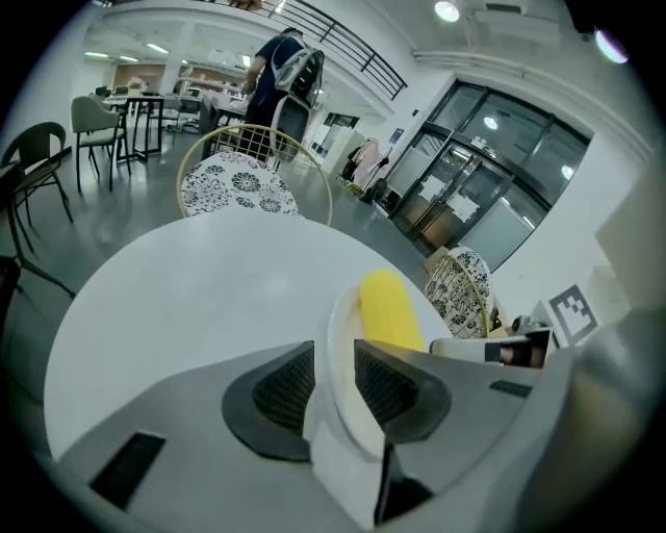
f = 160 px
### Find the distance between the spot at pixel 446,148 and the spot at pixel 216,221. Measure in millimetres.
About 4533 millimetres

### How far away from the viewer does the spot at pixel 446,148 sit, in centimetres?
About 265.8 centimetres

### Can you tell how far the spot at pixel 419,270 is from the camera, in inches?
About 98.8 inches

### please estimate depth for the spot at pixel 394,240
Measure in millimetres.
About 2810 millimetres

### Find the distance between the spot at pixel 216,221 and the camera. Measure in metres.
About 0.155 metres

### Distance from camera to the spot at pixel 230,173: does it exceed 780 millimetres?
No

